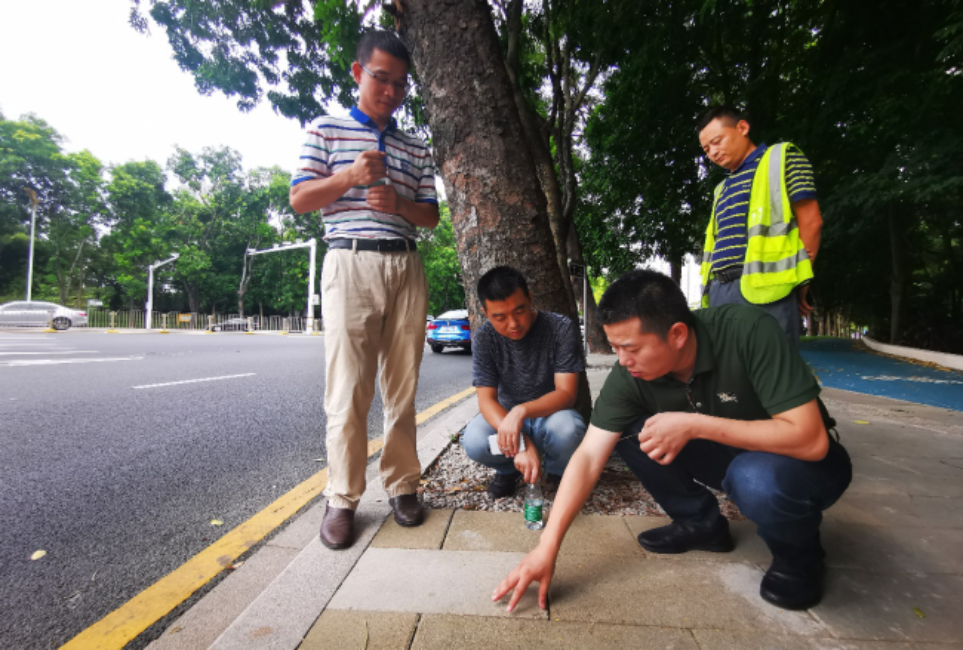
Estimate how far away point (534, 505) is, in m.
2.14
